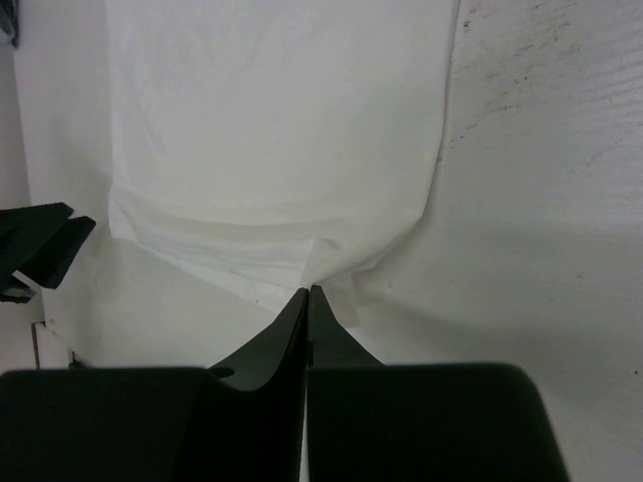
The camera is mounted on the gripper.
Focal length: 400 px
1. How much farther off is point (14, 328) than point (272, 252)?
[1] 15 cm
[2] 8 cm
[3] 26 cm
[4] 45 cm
[4]
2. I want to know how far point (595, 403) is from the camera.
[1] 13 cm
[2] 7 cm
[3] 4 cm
[1]
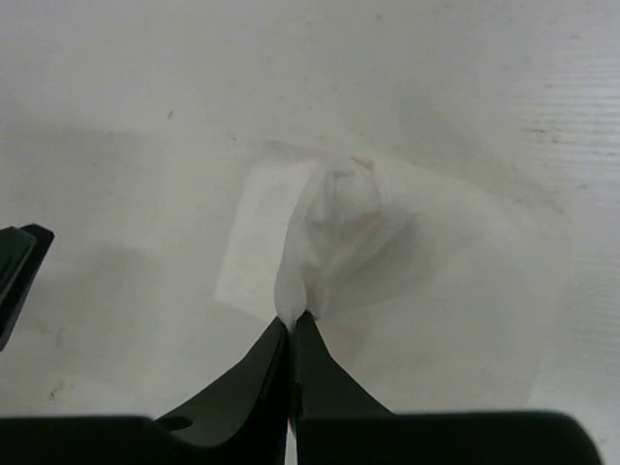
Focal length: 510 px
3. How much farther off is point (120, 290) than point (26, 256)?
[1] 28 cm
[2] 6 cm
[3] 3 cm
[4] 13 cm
[4]
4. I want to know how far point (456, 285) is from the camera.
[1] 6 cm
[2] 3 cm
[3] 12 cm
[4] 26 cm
[4]
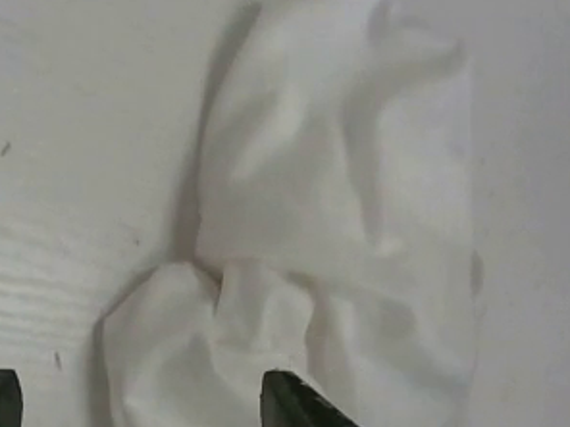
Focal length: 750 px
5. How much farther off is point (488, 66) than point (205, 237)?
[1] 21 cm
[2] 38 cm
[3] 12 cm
[1]
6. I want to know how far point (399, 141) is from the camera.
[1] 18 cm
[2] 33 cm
[2]
